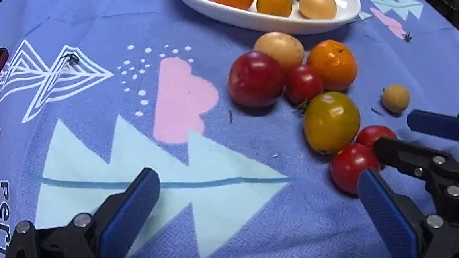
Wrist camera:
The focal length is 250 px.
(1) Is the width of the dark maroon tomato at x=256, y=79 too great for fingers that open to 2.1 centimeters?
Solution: Yes
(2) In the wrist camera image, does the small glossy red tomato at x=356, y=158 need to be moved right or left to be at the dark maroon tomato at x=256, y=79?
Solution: left
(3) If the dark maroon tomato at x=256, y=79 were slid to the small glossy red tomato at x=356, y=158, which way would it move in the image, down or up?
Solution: down
